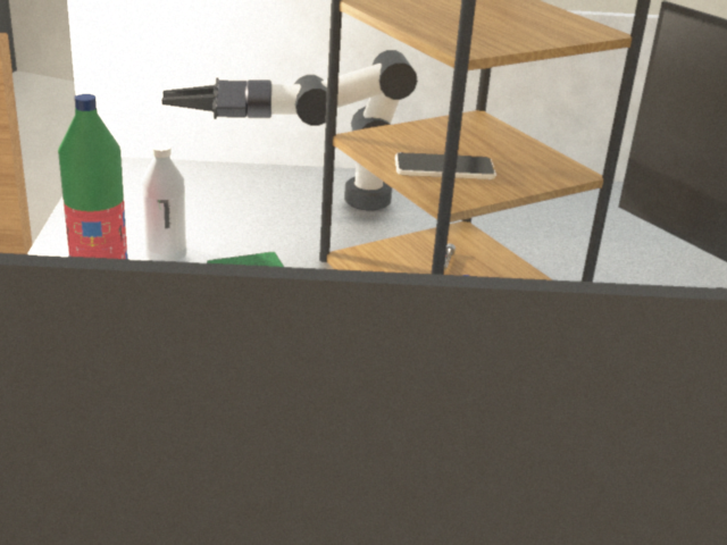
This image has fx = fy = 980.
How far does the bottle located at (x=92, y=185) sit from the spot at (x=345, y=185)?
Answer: ~0.56 meters
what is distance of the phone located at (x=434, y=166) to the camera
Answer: ~1.42 meters
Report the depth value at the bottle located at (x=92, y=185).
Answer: ~1.37 meters
